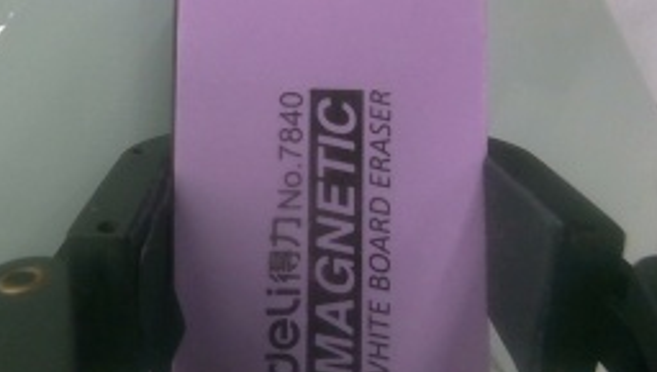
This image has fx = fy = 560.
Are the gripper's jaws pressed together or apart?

Apart

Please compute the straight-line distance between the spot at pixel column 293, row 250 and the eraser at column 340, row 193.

0.4 inches.

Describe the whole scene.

A purple Deli magnetic whiteboard eraser is in the middle of the view, with dark lettering running along it. A black gripper jaw is on either side of it. The background is a plain, pale grey surface.

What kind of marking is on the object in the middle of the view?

Dark printed text

